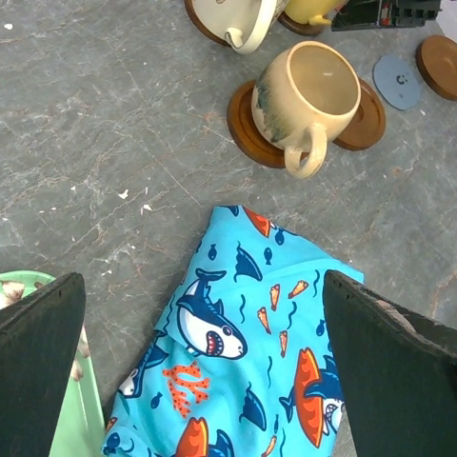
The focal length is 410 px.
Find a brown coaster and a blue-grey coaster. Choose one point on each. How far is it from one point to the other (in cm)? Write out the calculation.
Brown coaster: at (446, 66), depth: about 61.7 cm
Blue-grey coaster: at (395, 81), depth: about 57.7 cm
Difference across the image: about 10.3 cm
Depth difference = 61.7 - 57.7 = 4.0 cm
Total distance = sqrt(difference across the image^2 + depth difference^2) = sqrt(10.3^2 + 4.0^2) = 11.0 cm
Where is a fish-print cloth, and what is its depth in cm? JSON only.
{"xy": [229, 390], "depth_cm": 33.7}
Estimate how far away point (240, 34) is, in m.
0.451
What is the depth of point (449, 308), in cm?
49.3
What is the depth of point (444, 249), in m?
0.518
